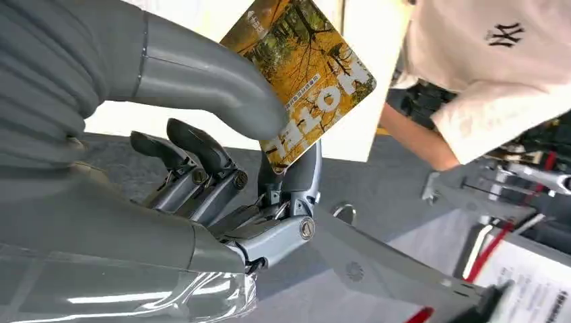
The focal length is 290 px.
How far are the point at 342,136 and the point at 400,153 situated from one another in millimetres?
2267

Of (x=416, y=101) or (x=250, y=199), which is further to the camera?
(x=416, y=101)

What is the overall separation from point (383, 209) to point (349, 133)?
2350 millimetres

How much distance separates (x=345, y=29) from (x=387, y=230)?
9.245 ft

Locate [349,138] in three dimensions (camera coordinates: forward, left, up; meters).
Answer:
(0.544, -0.118, 0.048)

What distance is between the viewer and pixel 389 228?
116.93 inches

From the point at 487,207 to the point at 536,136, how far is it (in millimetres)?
1613

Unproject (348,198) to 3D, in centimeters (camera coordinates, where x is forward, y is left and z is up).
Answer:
(216.2, -46.3, -26.0)

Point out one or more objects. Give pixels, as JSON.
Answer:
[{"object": "card", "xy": [304, 75]}]

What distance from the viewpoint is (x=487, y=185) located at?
200.10 inches

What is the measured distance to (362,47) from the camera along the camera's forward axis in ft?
1.60

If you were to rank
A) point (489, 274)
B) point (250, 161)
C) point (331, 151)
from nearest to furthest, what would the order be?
point (331, 151) → point (250, 161) → point (489, 274)

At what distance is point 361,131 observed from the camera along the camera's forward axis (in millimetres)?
565

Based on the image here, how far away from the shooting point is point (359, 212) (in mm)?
2365

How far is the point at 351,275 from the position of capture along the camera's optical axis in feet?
4.59

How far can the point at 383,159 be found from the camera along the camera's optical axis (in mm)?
2386

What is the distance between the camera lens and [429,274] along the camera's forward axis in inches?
49.55
